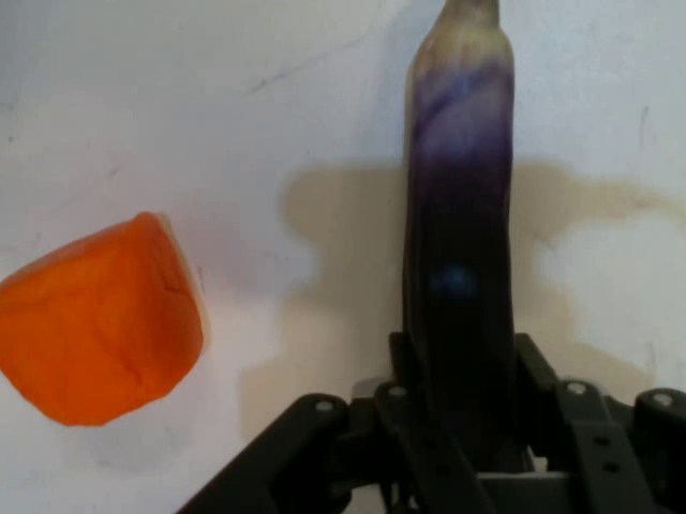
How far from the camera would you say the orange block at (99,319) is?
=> About 18.1 cm
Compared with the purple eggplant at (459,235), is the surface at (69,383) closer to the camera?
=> No
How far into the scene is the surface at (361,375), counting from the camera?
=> About 22.7 cm
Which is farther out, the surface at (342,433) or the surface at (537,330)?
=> The surface at (537,330)
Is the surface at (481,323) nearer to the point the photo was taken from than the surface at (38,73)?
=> Yes
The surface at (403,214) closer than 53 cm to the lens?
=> Yes
